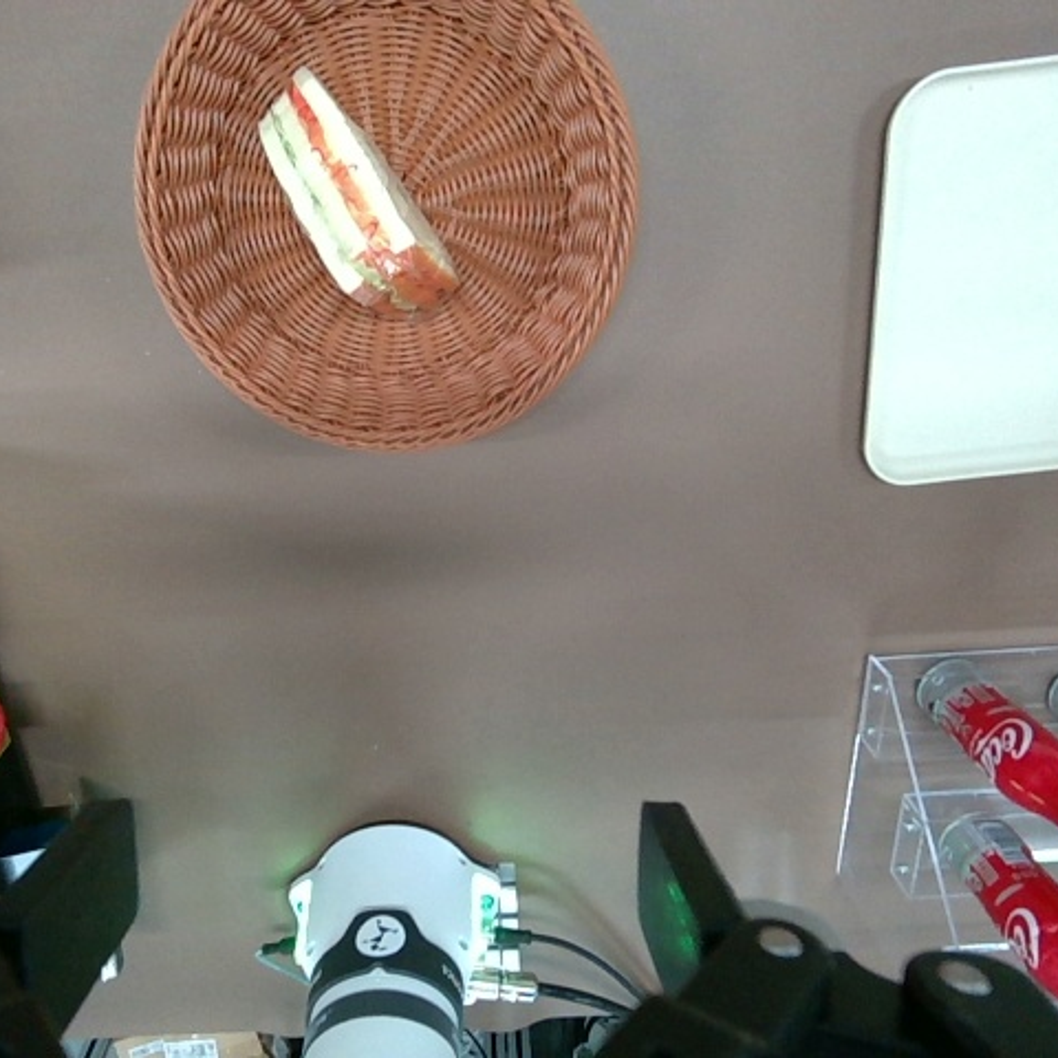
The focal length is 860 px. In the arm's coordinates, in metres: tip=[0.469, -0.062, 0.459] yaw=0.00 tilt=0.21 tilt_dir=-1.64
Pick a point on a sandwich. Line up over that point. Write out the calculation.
Sandwich: pixel (371, 232)
Going straight down, the gripper lands at: (443, 381)
Gap right in the image ≈ -0.033 m
Gap up in the image ≈ 0.096 m
Image right, in the arm's axes = (cos(yaw), sin(yaw)) = (cos(0.00), sin(0.00)) = (1.000, 0.000)
Image up, in the arm's axes = (-sin(yaw), cos(yaw)) = (0.000, 1.000)
Move = gap right * image right + gap up * image up = -0.033 * (1.000, 0.000) + 0.096 * (0.000, 1.000) = (-0.033, 0.096) m
Target = tip + move = (0.469, -0.062) + (-0.033, 0.096) = (0.436, 0.034) m
Length of the move = sqrt((-0.033)^2 + 0.096^2) = 0.102 m
Lined up before moving (within 0.02 m)? 0.102 >= 0.02, so no
